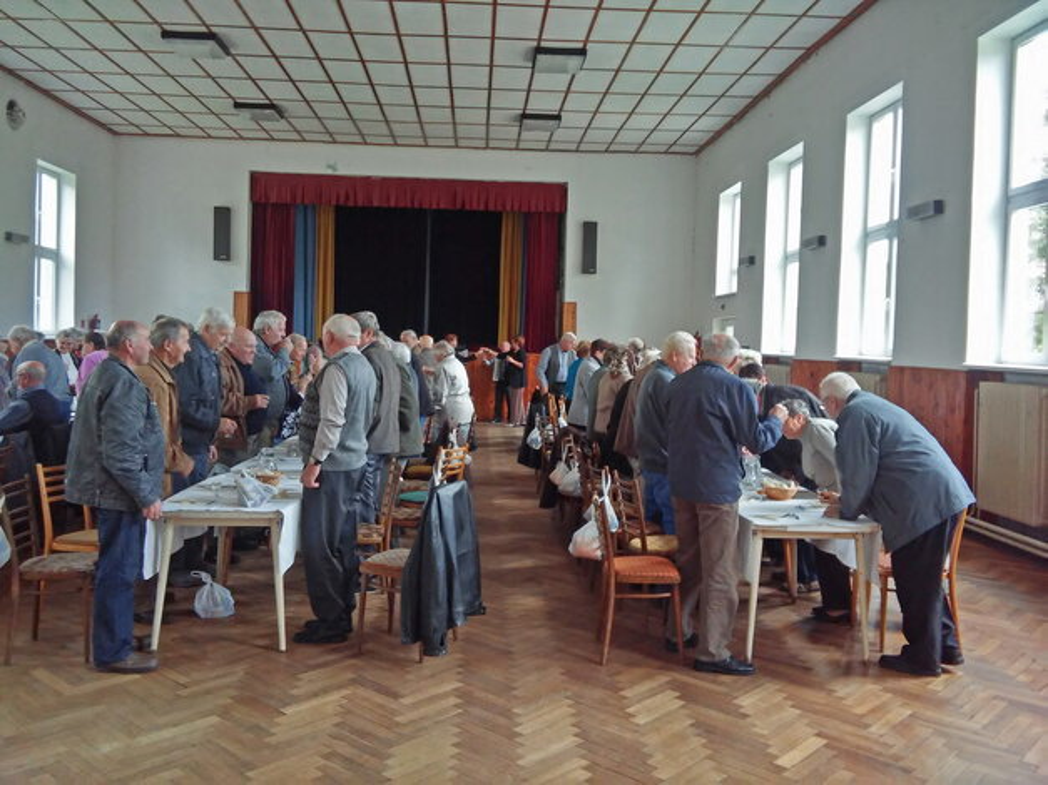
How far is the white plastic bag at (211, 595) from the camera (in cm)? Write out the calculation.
Opposite edges: (206, 573), (206, 619)
Actual span ≈ 24.6 cm
Span in the image = 619 - 573 = 46 px
Focal length ≈ 850 px
Depth = focal length * actual span / span in the image = 850 * 24.6 / 46 = 454.6 cm
